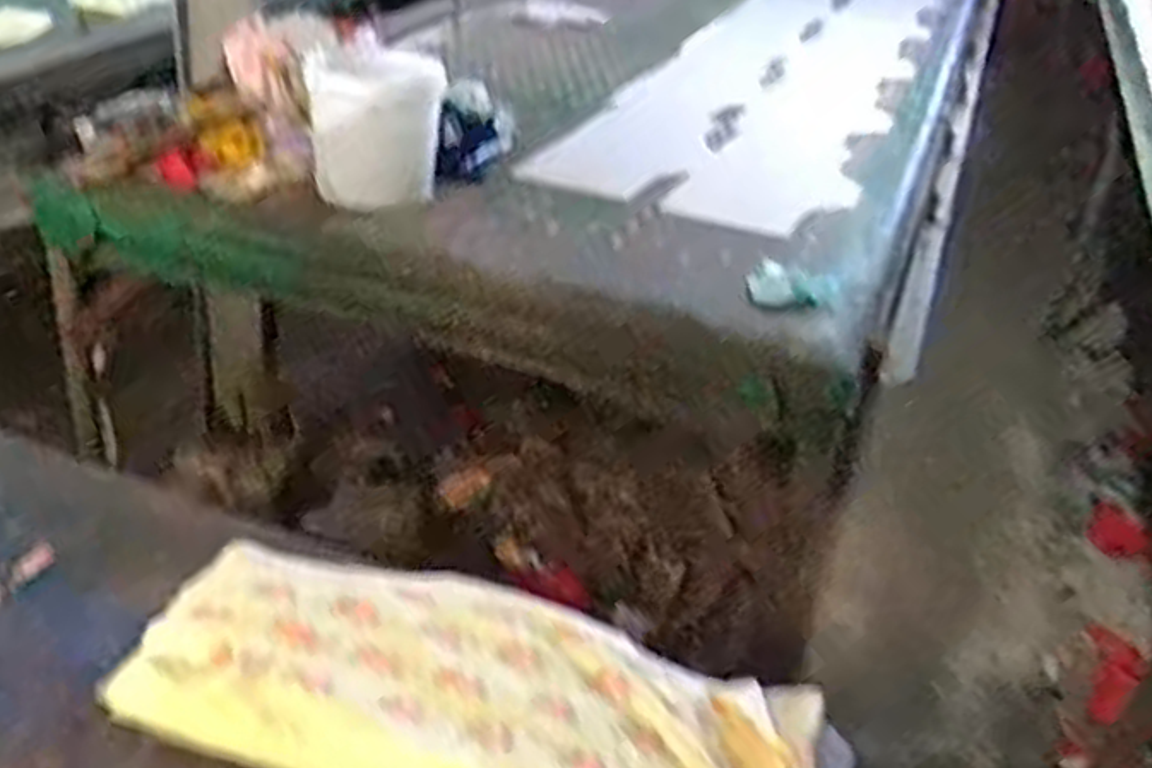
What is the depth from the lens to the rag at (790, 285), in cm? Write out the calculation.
Edges: (744, 278), (830, 305)
Real size parallel to the image plane ~ 11.9 cm
Apparent size = sqrt((830 - 744)**2 + (305 - 278)**2) = 90 px
Focal length ~ 1160 px
Distance = focal length * real size / apparent size = 1160 * 11.9 / 90 = 153.4 cm
